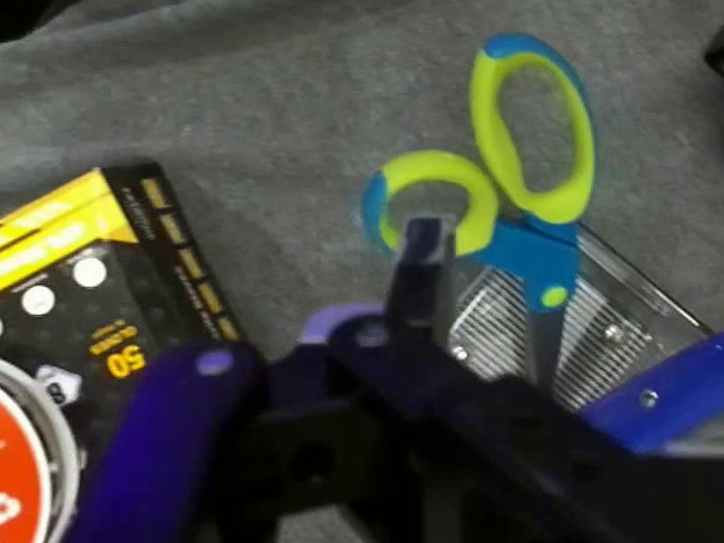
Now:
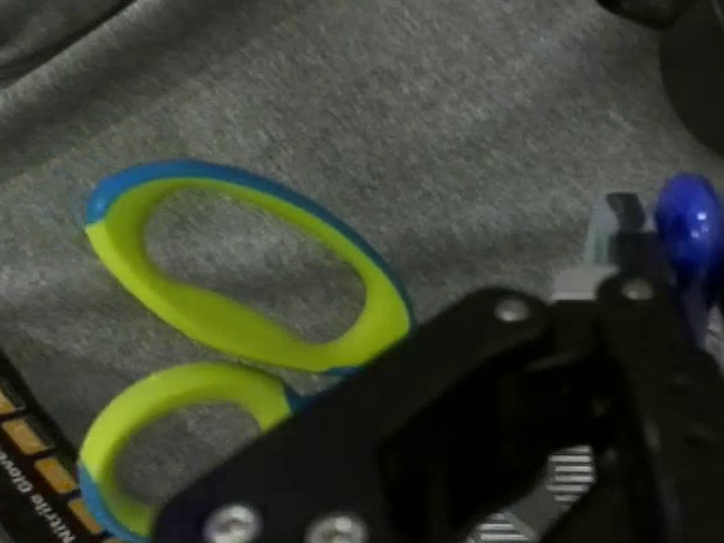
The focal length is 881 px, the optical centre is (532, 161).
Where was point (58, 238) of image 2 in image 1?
[233, 114]
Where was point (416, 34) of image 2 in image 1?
[550, 30]
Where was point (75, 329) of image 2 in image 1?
[234, 188]
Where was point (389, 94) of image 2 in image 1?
[518, 72]
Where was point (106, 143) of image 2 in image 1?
[287, 49]
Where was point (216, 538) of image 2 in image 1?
on the gripper
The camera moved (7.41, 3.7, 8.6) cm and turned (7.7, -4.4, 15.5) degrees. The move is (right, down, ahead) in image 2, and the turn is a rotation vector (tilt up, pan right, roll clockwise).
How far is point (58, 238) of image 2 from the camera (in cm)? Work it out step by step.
Same point in image 1: (233, 114)
Lens distortion: small
Corrected for the turn = (233, 114) rotated by (-7.7, 4.4, -15.5) degrees = (318, 302)
Shift in x = 318 - 58 = 260 px
Pixels from centre = 318 - 532 = -214 px
Depth = (focal length * move right - pixels from centre * move ahead) / shift = (881 * 7.41 - (-214) * 8.6) / 260 = (6528.21 - (-1840.4)) / 260 = 8368.61 / 260 = 32.2 cm
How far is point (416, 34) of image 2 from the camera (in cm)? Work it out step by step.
Same point in image 1: (550, 30)
Lens distortion: small
Corrected for the turn = (550, 30) rotated by (-7.7, 4.4, -15.5) degrees = (597, 139)
Shift in x = 597 - 416 = 181 px
Pixels from centre = 597 - 532 = 65 px
Depth = (focal length * move right - pixels from centre * move ahead) / shift = (881 * 7.41 - 65 * 8.6) / 181 = (6528.21 - 559) / 181 = 5969.21 / 181 = 33.0 cm
